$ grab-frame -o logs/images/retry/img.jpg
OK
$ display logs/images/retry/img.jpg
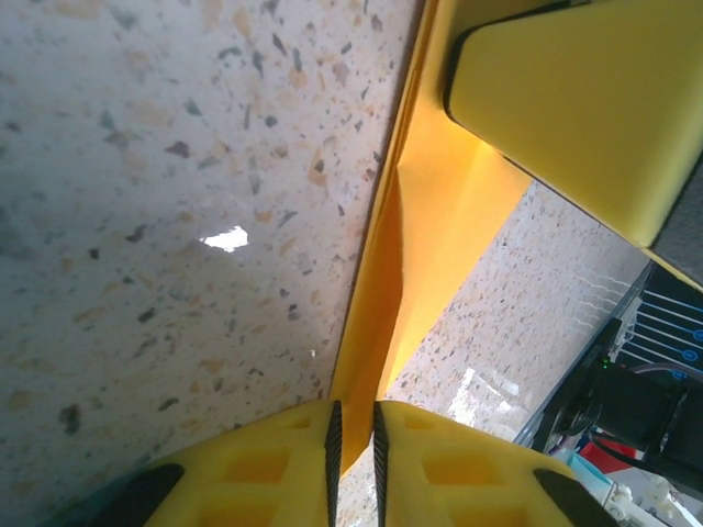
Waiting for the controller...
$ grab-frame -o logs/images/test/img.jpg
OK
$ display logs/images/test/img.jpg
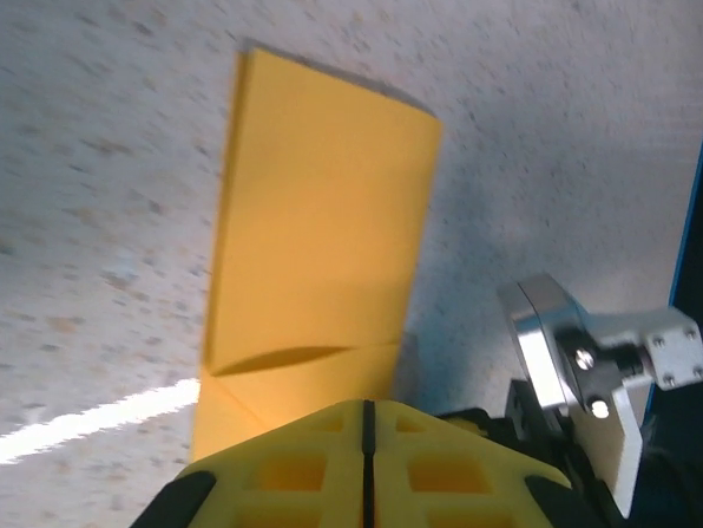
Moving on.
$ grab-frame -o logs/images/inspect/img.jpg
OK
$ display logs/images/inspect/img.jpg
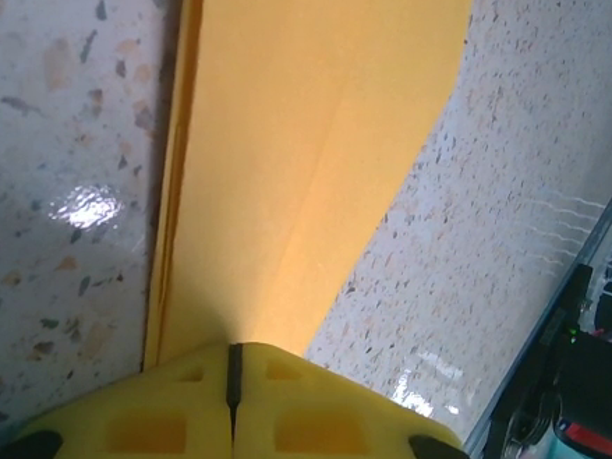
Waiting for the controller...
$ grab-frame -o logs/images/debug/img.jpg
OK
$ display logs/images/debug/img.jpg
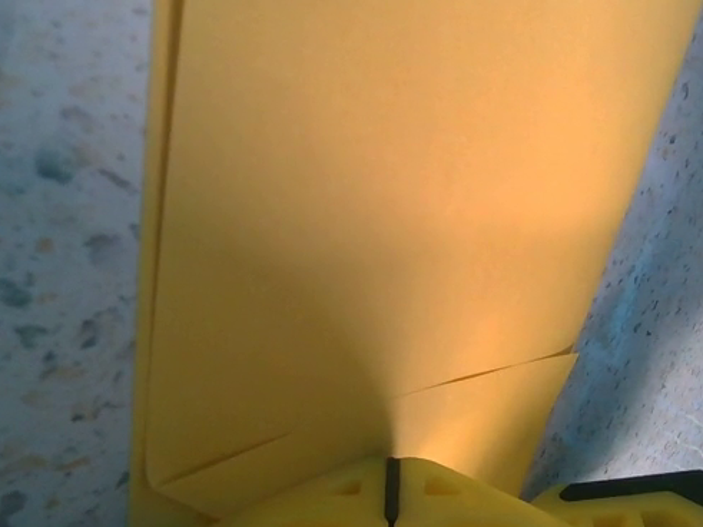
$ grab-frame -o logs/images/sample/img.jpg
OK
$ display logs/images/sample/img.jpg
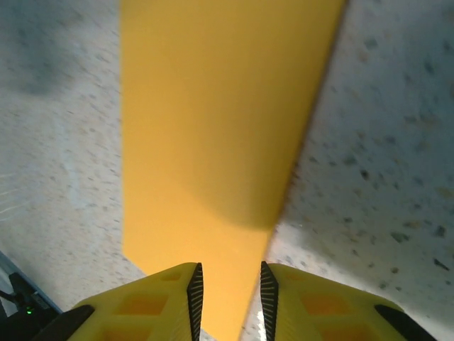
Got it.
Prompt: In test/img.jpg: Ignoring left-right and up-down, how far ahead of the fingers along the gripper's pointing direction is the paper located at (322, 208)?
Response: 0.085 metres.

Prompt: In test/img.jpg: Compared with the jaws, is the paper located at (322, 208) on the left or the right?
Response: Left.

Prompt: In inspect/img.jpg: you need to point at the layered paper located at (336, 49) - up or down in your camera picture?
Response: Up.

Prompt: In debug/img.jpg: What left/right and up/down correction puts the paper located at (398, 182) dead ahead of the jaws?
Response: 0.000 metres right, then 0.052 metres up.

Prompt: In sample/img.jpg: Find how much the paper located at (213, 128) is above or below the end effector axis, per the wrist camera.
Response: 0.040 metres up.

